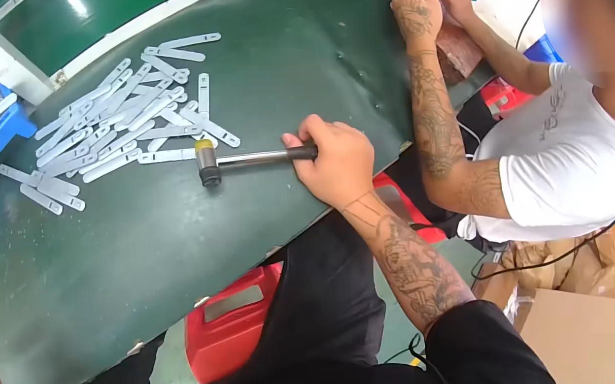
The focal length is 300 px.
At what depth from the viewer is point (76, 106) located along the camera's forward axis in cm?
33.9

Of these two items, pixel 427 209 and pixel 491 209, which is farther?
pixel 427 209

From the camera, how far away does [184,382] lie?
88.7cm

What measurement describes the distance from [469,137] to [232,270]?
2.050ft

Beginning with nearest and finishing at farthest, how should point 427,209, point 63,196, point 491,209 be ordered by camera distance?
point 63,196 → point 491,209 → point 427,209

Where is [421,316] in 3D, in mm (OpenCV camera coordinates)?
(162, 163, 369)

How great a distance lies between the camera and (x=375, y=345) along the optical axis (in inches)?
20.01

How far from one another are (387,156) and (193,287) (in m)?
0.346

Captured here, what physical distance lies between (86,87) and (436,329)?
1.943 feet

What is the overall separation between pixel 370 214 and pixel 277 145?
160 mm

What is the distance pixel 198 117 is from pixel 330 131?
17.8 centimetres

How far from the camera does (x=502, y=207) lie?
0.376 metres

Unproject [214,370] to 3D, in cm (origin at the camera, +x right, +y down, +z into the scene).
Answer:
(-18.4, 36.6, 52.2)

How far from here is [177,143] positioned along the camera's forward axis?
380 mm

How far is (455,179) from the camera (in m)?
0.429

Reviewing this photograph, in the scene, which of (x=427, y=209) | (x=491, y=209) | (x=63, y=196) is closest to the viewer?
(x=63, y=196)

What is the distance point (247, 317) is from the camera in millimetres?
628

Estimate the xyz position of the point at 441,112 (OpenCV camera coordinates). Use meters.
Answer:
(0.213, -0.128, 0.432)

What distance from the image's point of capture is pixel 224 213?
15.28 inches

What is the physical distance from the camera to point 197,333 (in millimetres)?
620

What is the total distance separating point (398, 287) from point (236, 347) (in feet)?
1.168

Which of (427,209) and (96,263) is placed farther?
(427,209)
